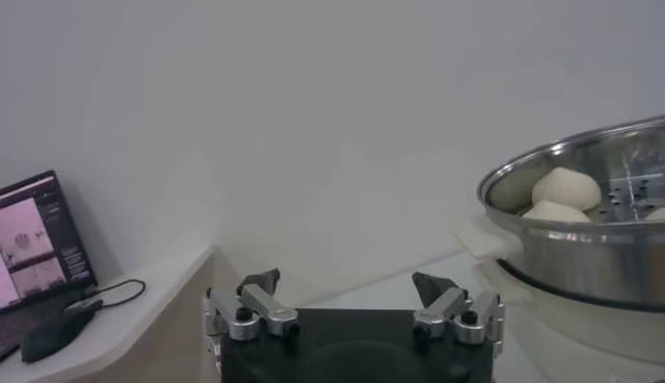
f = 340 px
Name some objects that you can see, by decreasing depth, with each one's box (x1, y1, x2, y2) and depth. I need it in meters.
- black laptop: [0, 171, 97, 360], 0.693 m
- black computer mouse: [21, 300, 103, 363], 0.462 m
- white steamed bun: [532, 168, 601, 211], 0.428 m
- white steamed bun: [523, 201, 591, 223], 0.369 m
- white electric cooker: [313, 253, 665, 383], 0.355 m
- metal steamer pot: [478, 116, 665, 312], 0.253 m

